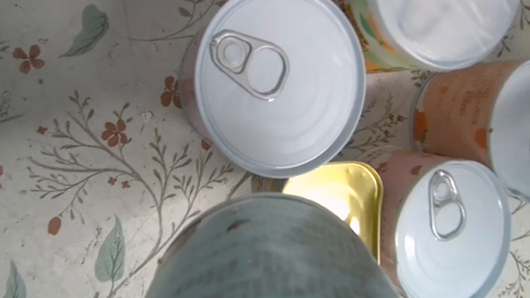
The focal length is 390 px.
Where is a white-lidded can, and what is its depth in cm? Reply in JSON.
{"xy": [274, 61], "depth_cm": 15.9}
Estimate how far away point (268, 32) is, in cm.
15.7
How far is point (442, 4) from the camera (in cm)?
15.1
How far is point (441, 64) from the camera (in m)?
0.159
